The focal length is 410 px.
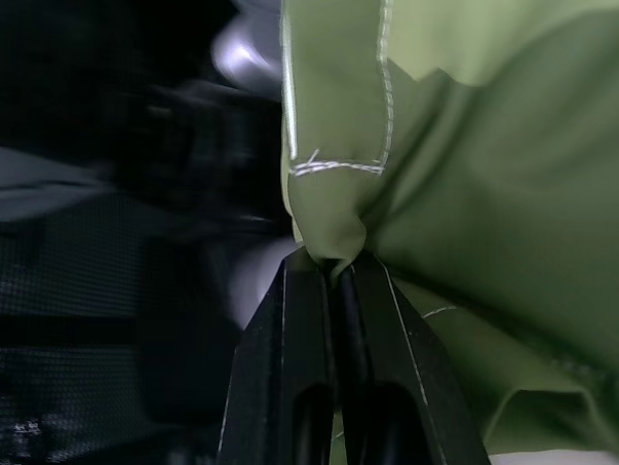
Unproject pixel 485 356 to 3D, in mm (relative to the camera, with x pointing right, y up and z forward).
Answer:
(33, -23, 76)

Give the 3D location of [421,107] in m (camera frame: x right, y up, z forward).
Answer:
(0.023, 0.026, 0.085)

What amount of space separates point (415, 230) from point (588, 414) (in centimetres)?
4.6

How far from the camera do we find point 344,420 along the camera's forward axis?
68 millimetres

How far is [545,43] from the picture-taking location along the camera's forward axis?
0.081 metres

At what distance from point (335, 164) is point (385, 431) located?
47 mm

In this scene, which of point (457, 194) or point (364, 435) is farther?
point (457, 194)

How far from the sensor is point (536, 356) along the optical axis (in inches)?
3.11

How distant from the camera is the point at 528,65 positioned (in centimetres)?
8.3

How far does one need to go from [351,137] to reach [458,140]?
0.025m

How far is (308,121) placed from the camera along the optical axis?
0.078 meters

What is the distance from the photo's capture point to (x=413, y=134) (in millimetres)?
85

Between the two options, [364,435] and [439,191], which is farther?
[439,191]

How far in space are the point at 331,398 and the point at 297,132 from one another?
0.155 feet

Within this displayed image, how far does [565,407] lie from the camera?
75 mm

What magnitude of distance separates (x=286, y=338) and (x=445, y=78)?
0.207 feet

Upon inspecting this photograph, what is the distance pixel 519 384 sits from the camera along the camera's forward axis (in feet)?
0.231

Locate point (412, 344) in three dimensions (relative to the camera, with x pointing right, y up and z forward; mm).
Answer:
(16, -18, 66)

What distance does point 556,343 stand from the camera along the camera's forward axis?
8.4cm

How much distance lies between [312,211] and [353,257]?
1.2 cm
